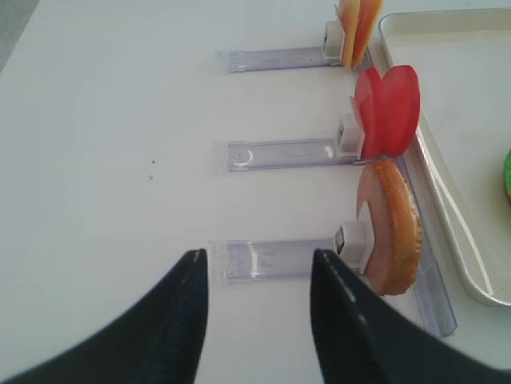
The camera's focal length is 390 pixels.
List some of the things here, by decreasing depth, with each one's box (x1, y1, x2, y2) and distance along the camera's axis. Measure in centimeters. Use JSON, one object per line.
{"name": "white tray", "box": [379, 9, 511, 306], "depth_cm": 45.9}
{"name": "orange toy food slice", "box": [351, 0, 383, 67], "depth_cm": 41.3}
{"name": "red toy tomato slice", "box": [381, 66, 420, 157], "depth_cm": 33.8}
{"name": "red toy tomato slice", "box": [355, 67, 384, 158], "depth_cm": 33.6}
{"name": "brown toy bread slice", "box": [357, 160, 422, 295], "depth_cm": 24.8}

